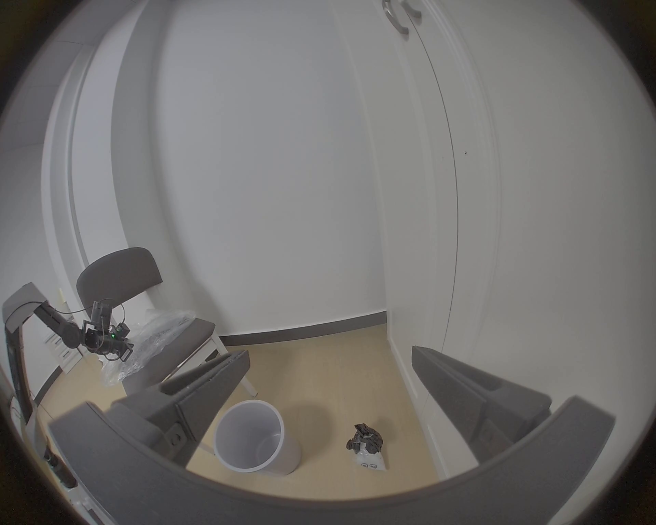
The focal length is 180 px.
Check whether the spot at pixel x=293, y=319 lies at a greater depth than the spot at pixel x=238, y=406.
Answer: yes
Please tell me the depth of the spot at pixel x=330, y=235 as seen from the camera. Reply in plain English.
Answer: The camera is 32.1 in from the spot at pixel x=330, y=235.
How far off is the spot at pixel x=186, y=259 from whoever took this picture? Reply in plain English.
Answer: It's about 32.4 in away.
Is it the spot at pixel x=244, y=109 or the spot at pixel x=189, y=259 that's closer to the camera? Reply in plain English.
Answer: Looks like the spot at pixel x=244, y=109.
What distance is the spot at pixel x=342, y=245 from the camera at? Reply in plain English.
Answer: It's roughly 32.9 in from the lens.
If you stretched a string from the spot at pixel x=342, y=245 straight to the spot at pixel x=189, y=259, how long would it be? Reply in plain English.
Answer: The distance is about 33.1 in.
